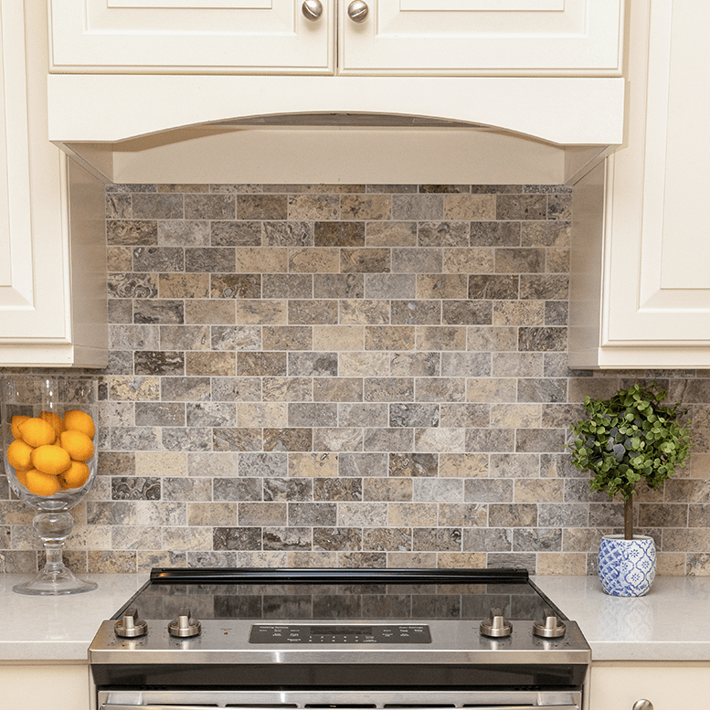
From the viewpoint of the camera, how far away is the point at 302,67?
137cm

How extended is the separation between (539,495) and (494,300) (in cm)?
47

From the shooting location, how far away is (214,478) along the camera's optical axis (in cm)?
178

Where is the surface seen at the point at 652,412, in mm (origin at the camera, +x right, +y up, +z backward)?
(619, -120, -1593)

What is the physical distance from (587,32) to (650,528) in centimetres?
111

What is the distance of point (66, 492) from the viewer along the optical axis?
160 cm

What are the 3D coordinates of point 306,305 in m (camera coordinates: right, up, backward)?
(-0.11, 0.11, -1.78)

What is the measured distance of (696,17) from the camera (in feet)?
4.82

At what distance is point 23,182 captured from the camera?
4.81 ft

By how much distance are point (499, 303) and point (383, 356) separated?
30 centimetres

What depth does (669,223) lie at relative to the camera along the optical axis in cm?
149

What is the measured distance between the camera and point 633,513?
1760mm

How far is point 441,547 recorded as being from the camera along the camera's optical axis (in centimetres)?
179

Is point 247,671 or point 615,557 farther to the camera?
point 615,557

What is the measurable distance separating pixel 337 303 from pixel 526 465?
584 millimetres

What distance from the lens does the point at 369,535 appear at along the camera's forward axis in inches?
70.4

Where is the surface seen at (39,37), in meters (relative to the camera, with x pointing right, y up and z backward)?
(-0.59, 0.60, -1.46)

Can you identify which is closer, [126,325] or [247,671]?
[247,671]

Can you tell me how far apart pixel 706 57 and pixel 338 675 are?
132cm

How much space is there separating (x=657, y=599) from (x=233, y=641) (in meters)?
0.89
